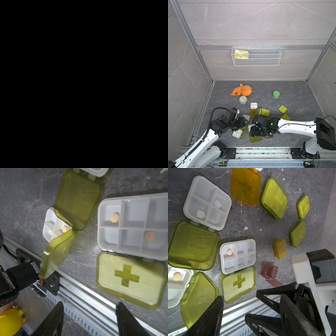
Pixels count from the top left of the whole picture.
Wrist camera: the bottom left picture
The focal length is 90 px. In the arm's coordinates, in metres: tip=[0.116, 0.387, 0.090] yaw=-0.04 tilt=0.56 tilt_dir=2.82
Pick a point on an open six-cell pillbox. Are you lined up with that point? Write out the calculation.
Open six-cell pillbox: at (141, 226)
Where the gripper would land: (115, 272)
Offset right in the image ≈ 0.029 m
Offset up in the image ≈ 0.070 m
Image right, in the arm's axes = (cos(yaw), sin(yaw)) = (cos(-0.04), sin(-0.04)) = (0.999, -0.040)
Image up, in the arm's axes = (-sin(yaw), cos(yaw)) = (0.040, 0.999)
Move = offset right * image right + offset up * image up = 0.029 * (0.999, -0.040) + 0.070 * (0.040, 0.999) = (0.032, 0.069) m
Target = tip + move = (0.116, 0.387) + (0.032, 0.069) = (0.148, 0.456) m
Length of the move = sqrt(0.032^2 + 0.069^2) = 0.076 m
Lined up (within 0.02 m)? 0.076 >= 0.02, so no
